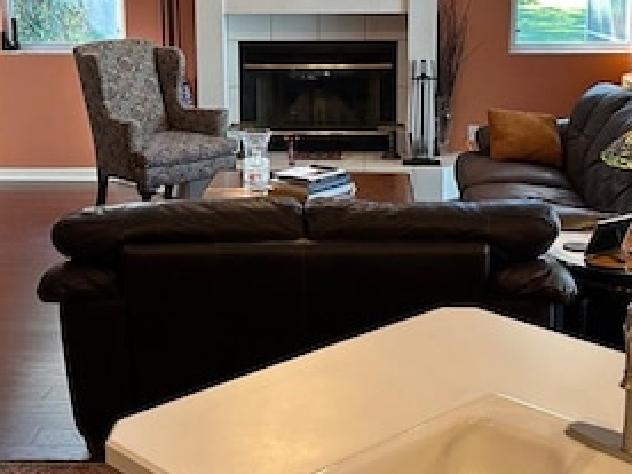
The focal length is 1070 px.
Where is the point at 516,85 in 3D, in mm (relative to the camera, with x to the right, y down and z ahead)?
(1418, -1073, 7502)

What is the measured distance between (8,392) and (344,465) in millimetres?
2802

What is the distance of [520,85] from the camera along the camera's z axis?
7.50 m

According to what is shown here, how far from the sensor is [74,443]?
3.71m

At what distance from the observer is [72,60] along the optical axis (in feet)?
24.6

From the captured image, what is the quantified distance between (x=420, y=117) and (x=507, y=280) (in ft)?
13.5

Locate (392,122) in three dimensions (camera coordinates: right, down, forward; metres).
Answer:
(0.54, -0.82, 7.54)

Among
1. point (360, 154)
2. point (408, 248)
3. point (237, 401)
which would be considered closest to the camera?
point (237, 401)

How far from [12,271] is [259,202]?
271 centimetres

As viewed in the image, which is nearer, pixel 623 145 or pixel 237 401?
pixel 237 401

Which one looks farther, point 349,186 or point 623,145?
point 349,186

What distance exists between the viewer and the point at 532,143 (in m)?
5.77

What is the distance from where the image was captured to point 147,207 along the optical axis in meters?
3.32

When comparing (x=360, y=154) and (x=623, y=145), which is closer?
(x=623, y=145)

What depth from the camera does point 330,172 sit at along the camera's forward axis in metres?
5.44

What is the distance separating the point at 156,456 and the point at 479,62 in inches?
243

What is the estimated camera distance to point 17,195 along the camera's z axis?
7.24m

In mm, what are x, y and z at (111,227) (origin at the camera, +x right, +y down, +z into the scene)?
(-624, -31, 3257)

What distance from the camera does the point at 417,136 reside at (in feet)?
23.8

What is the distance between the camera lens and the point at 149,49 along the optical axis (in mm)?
6788

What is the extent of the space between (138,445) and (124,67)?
514 cm

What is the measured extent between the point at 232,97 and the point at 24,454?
424 centimetres

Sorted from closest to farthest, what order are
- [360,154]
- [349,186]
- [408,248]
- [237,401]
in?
1. [237,401]
2. [408,248]
3. [349,186]
4. [360,154]
